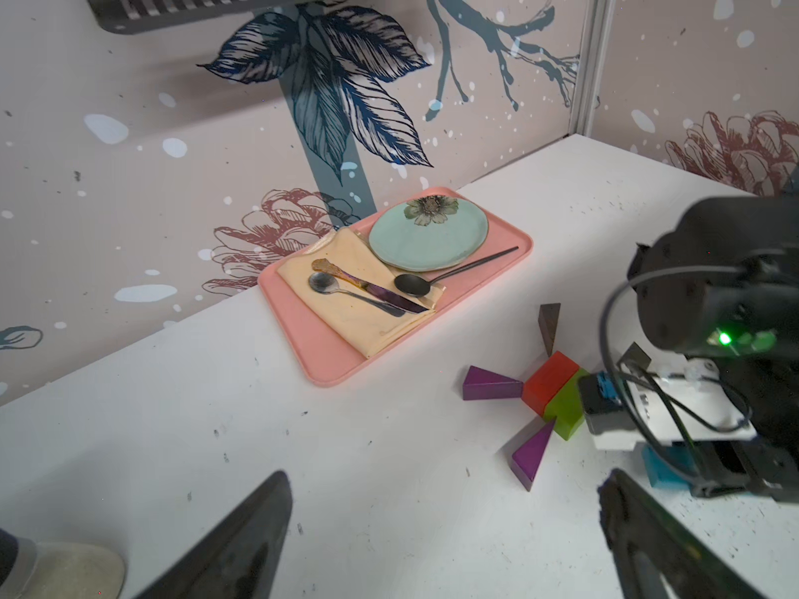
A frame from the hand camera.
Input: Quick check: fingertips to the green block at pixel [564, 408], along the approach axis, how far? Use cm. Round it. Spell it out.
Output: Eighteen centimetres.
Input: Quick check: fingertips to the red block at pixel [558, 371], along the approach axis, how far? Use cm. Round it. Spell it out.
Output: Twenty-two centimetres.
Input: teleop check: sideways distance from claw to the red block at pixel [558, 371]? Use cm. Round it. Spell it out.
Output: Twelve centimetres right.
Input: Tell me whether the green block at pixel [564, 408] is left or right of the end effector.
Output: Right.
